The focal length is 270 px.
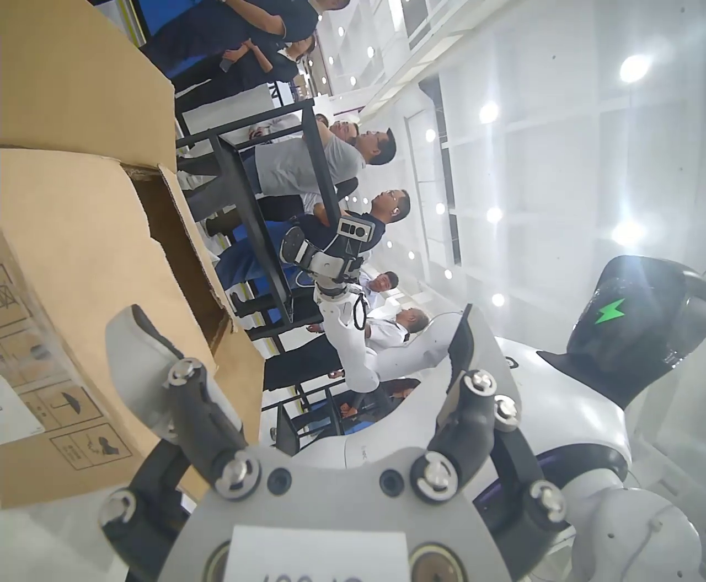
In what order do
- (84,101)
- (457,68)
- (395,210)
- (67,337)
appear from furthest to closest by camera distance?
1. (457,68)
2. (395,210)
3. (84,101)
4. (67,337)

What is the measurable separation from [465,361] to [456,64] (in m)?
6.119

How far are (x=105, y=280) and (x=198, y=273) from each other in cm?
25.3

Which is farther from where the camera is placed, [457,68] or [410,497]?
[457,68]

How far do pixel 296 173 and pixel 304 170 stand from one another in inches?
2.02

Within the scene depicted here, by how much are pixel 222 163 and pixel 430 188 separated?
5566mm

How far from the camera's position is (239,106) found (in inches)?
93.63

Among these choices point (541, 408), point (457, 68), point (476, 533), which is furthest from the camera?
point (457, 68)

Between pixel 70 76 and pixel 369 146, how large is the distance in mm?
1793

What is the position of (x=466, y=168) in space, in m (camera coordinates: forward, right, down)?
(4.766, 2.375, -2.342)

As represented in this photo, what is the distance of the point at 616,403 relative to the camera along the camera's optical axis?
38.9 centimetres

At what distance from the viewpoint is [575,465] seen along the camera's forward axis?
325 mm

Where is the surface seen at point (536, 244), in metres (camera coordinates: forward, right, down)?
(4.329, 3.345, -0.853)

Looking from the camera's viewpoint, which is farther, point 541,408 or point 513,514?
point 541,408

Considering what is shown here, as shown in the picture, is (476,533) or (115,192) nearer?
(476,533)

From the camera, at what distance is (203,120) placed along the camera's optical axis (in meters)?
2.370

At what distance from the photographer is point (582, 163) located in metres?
3.436

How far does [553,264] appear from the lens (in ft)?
13.915

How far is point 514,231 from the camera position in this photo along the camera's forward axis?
448.9 centimetres

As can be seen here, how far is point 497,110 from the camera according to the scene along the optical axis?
3981 mm

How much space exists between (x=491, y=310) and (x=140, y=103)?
234.50 inches

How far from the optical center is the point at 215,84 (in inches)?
79.32

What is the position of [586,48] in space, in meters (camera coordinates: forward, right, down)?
(2.852, 3.094, -3.078)
